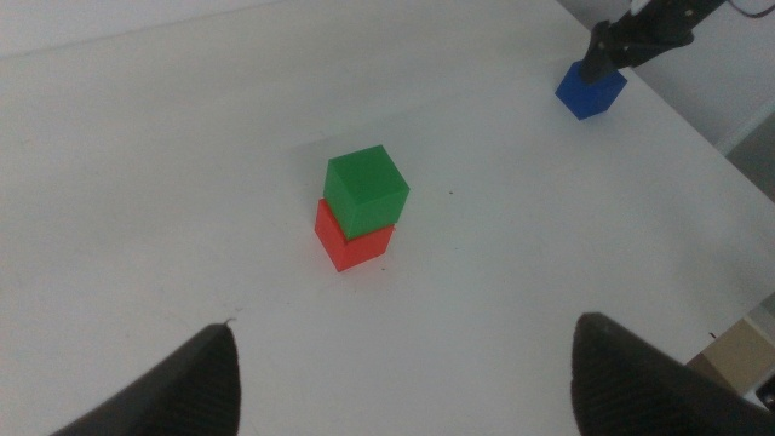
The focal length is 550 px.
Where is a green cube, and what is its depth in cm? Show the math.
Location: (367, 188)
Edges: (352, 152), (379, 227)
Apparent size = sqrt((379 - 352)**2 + (227 - 152)**2) = 80 px
True size ~ 6.6 cm
Depth = focal length * true size / apparent size = 550 * 6.6 / 80 = 45.4 cm
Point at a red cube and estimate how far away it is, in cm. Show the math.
Location: (351, 252)
Edges: (315, 228), (382, 254)
Apparent size = sqrt((382 - 315)**2 + (254 - 228)**2) = 72 px
True size ~ 6.5 cm
Depth = focal length * true size / apparent size = 550 * 6.5 / 72 = 49.7 cm
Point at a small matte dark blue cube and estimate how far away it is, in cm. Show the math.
Location: (587, 98)
Edges: (567, 73), (610, 104)
Apparent size = sqrt((610 - 567)**2 + (104 - 73)**2) = 53 px
True size ~ 6.4 cm
Depth = focal length * true size / apparent size = 550 * 6.4 / 53 = 66.4 cm
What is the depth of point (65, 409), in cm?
39.6
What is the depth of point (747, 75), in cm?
78.7
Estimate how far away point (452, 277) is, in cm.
50.9
